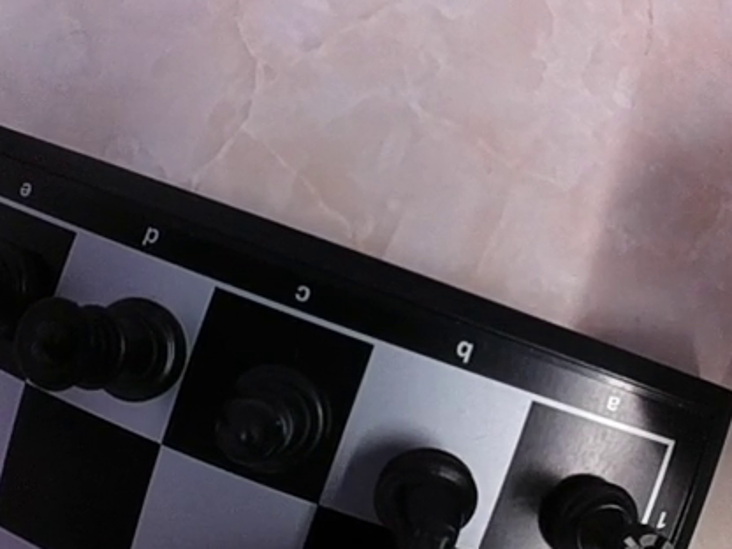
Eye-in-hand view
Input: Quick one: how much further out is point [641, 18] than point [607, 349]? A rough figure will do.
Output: 27 mm
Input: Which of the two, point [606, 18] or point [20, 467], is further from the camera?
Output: point [606, 18]
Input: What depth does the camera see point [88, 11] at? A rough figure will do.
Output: 140 mm
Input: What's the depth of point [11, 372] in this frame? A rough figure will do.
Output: 111 mm
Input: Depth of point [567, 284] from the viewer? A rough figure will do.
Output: 132 mm
